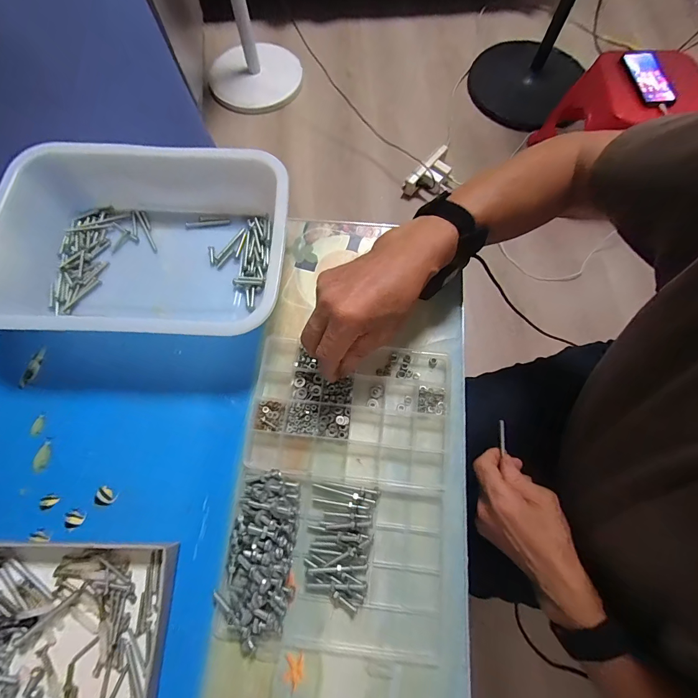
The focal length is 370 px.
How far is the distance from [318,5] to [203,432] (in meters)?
1.619

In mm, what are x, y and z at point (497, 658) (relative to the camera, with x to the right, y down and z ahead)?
(326, 680, 802)

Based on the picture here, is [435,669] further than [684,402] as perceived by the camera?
Yes

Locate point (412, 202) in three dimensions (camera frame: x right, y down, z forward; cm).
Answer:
(18.4, -42.6, 106.3)

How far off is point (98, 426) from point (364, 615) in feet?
1.002

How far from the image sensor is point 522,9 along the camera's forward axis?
1.337 m

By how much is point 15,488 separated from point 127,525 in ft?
0.358

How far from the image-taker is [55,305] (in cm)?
39.3

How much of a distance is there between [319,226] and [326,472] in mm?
279

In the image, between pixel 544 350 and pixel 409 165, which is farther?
pixel 409 165

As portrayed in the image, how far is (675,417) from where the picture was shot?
25.5 centimetres

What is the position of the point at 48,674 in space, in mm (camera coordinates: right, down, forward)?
(-236, 256, 287)

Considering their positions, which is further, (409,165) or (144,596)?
(409,165)

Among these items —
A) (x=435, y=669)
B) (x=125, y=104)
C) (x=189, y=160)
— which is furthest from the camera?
(x=125, y=104)

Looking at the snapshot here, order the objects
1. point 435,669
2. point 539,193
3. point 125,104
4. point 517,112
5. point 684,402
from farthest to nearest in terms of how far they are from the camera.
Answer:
point 517,112 → point 125,104 → point 539,193 → point 435,669 → point 684,402

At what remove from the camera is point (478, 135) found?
1159mm

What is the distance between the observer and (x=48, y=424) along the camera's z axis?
358 mm

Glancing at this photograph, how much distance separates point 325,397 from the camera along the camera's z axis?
36.1 cm

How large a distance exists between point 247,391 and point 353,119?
3.427 feet

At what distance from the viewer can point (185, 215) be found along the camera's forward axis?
0.435 metres

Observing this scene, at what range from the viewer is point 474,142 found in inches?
45.76

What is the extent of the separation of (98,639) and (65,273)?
35.3 cm

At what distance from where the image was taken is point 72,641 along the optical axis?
0.294 m
